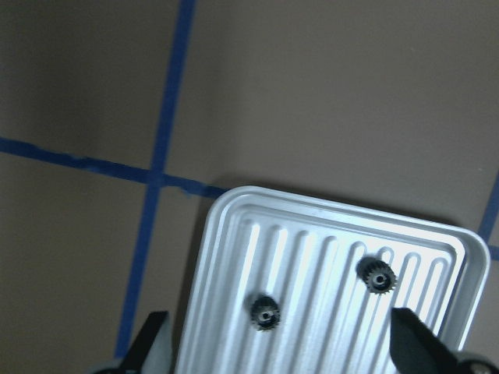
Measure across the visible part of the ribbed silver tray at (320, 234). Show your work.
True size ≈ 20.1 cm
Opposite edges: (194, 275), (468, 331)
Size in the image = √((468 − 194)² + (331 − 275)²) = 280 px
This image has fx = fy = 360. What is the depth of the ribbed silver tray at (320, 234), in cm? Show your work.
Depth = focal length × true size / size in the image = 360 × 20.1 / 280 = 25.8 cm
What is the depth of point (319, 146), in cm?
24.5
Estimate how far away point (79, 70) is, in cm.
23.5
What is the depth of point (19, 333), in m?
0.265
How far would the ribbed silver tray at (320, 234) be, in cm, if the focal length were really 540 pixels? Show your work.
Depth = focal length × true size / size in the image = 540 × 20.1 / 280 = 38.8 cm
